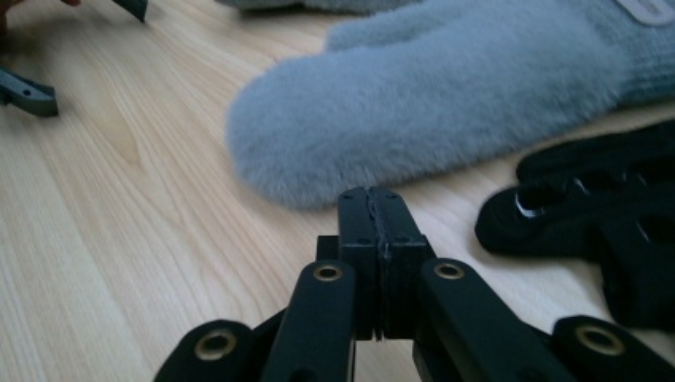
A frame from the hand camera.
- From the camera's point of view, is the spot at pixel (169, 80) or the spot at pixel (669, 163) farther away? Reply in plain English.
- Of the spot at pixel (669, 163) and the spot at pixel (169, 80), the one sitting further away is the spot at pixel (169, 80).
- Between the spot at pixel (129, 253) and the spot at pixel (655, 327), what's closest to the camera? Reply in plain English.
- Of the spot at pixel (129, 253) and the spot at pixel (655, 327), the one in front from the camera's view is the spot at pixel (655, 327).
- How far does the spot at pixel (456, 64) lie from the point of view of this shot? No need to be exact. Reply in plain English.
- The estimated depth of the spot at pixel (456, 64) from the camera is 0.15 m.
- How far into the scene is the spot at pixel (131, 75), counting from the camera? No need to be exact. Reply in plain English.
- From where the picture was taken, the spot at pixel (131, 75) is about 0.22 m away.
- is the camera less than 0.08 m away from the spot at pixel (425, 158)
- No.
